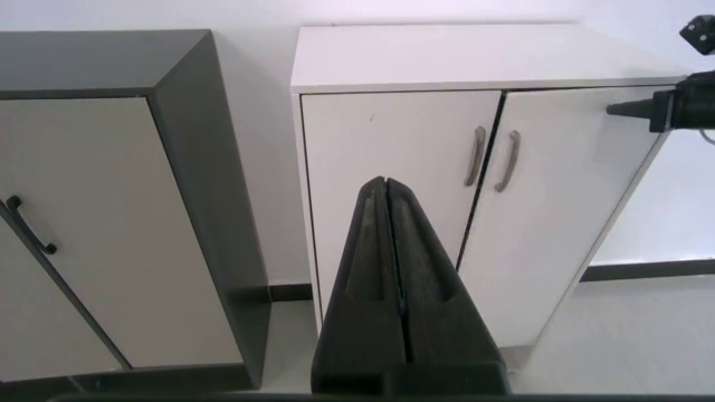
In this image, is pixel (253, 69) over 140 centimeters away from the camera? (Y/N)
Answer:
N.
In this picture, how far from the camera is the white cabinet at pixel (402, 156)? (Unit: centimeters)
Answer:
50.5 centimeters.
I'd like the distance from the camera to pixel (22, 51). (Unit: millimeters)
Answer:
540 millimeters.
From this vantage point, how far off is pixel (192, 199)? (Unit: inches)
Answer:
20.9 inches.
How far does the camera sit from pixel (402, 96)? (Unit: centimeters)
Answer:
44.9 centimeters.
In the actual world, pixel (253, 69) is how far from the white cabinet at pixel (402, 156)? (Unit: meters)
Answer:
0.373 meters.
